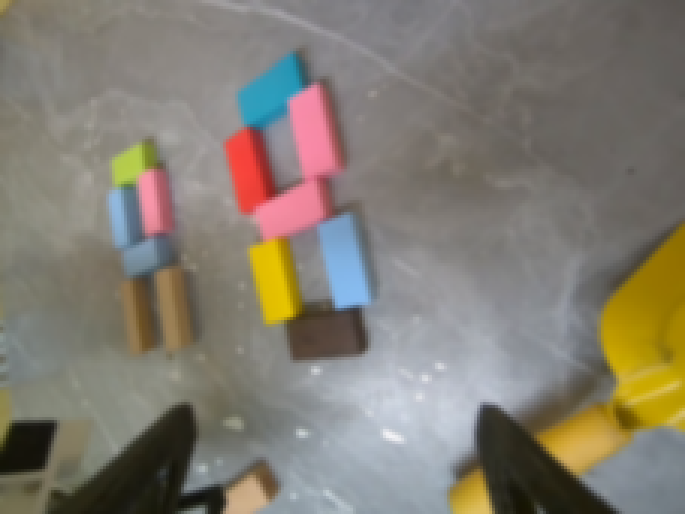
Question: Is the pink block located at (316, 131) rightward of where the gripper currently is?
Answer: No

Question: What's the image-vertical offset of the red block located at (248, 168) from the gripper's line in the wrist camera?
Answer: Target offset 3.6 cm up.

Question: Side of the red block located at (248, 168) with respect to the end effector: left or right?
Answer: Looks like left.

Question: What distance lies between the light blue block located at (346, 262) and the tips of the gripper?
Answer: I'd put it at 11.9 cm.

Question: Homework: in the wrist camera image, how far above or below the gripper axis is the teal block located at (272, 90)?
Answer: Estimate: 8.8 cm up.

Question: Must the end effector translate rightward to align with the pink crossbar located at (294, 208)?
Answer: No

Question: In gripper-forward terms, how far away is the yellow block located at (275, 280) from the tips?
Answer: Estimated 13.7 cm.

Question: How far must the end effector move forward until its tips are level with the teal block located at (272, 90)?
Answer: Roughly 19.4 cm.

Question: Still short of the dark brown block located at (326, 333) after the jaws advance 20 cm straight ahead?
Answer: No

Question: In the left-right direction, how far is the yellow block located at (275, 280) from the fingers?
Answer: It's 4.3 cm to the left.

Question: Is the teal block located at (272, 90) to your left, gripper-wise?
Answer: Yes

